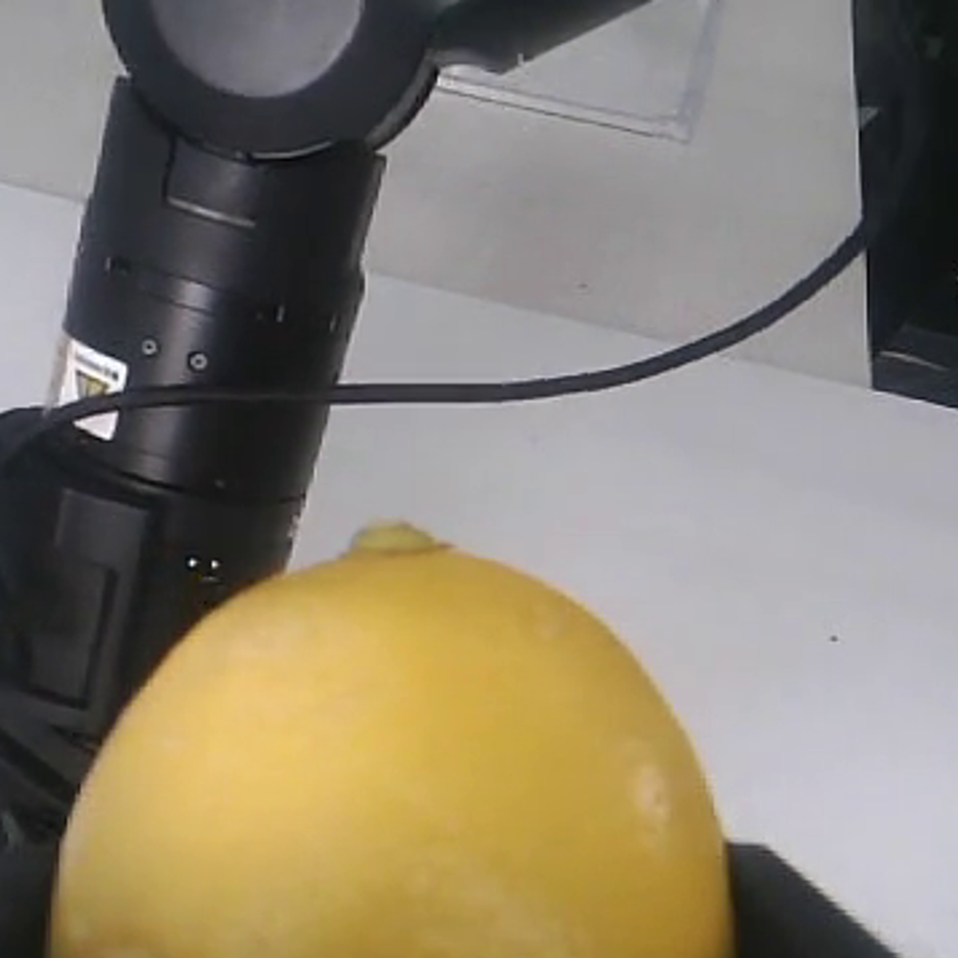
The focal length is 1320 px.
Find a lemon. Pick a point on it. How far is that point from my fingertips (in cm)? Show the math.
Where the fingertips would meet: pixel (387, 937), depth ~ 12.0 cm
Lemon: pixel (390, 913), depth ~ 9.2 cm
Ahead = object depth - fingertip depth = 9.2 - 12.0 = -2.8 cm
Right of the fingertips ~ 0.0 cm
Down from the fingertips ~ -0.9 cm
Distance = sqrt(ahead**2 + right**2 + down**2) = sqrt((-2.8)**2 + 0.0**2 + (-0.9)**2) = 2.9 cm
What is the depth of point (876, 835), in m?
0.436
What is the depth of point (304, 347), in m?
0.270
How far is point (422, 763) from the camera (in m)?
0.096
